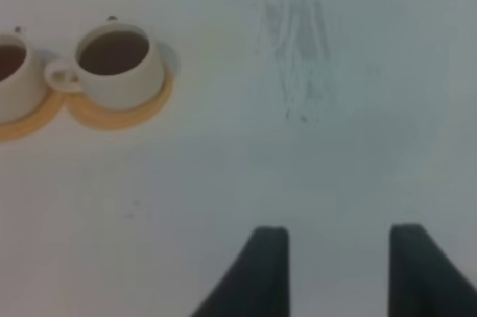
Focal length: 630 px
Q: If you want to line up with the teacups located at x=2, y=79, is it a left or a right move?
A: left
Q: How far does the TCP still need to travel forward to reach the level of the teacups located at x=2, y=79 in cm?
A: 27.2 cm
